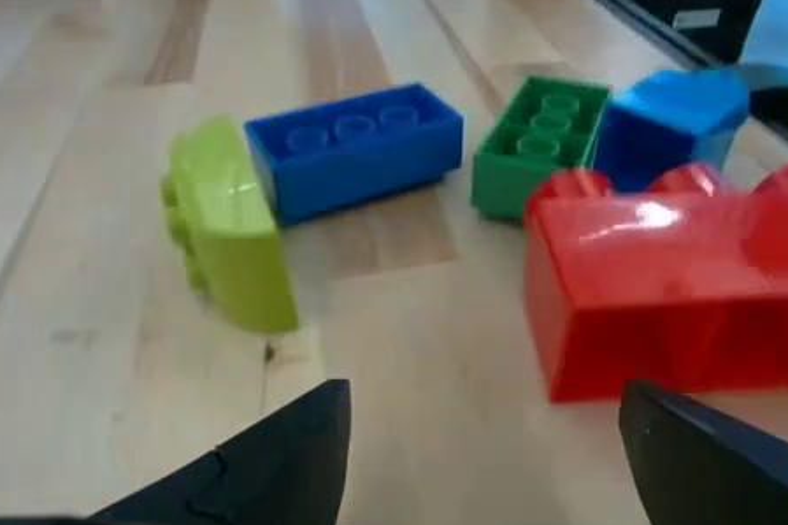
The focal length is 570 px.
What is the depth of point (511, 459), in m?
0.122
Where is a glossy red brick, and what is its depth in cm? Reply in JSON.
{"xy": [746, 276], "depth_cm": 11.8}
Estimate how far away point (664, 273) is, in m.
0.118
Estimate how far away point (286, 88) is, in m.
0.256
